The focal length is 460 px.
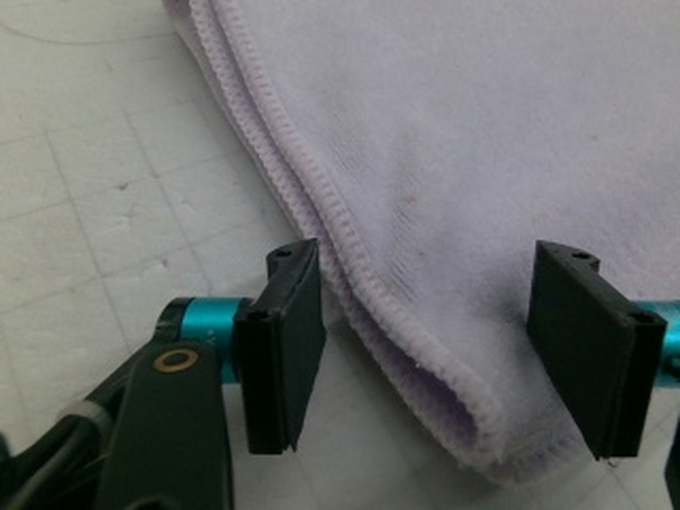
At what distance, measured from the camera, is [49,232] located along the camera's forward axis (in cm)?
11.3

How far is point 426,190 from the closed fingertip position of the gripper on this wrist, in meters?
0.02

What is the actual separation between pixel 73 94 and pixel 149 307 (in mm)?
73

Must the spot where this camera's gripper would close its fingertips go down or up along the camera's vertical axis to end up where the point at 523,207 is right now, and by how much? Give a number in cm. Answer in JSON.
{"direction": "up", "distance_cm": 2.0}

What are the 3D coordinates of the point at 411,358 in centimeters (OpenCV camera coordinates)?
(1.3, 1.9, 8.2)

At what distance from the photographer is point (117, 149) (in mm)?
129

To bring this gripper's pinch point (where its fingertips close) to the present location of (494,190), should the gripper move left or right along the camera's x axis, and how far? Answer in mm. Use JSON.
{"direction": "right", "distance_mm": 22}

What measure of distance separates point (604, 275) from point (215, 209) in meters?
0.10

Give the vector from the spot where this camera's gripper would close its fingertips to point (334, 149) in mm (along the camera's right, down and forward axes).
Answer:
(-21, -33, 1)

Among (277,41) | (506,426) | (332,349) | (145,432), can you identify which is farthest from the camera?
(277,41)

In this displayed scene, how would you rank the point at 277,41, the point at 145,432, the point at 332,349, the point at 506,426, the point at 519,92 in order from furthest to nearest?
the point at 519,92
the point at 277,41
the point at 332,349
the point at 506,426
the point at 145,432

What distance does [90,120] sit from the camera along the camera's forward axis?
0.437 ft

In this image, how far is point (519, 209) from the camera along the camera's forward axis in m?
0.12

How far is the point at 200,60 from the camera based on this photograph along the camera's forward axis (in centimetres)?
13.9

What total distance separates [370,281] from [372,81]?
0.07 m

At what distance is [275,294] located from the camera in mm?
73

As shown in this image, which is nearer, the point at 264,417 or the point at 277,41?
the point at 264,417

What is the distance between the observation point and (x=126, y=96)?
140mm

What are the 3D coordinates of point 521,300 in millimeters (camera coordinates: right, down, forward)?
(40, 10, 99)

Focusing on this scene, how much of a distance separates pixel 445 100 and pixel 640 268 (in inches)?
2.94

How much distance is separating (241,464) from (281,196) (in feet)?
0.18

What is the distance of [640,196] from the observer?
139 millimetres

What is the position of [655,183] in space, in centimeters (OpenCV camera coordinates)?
(10.6, -2.4, 14.6)

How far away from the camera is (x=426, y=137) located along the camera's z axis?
0.416 feet

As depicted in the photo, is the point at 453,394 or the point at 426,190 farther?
the point at 426,190

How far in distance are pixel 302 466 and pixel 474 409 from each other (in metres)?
0.04
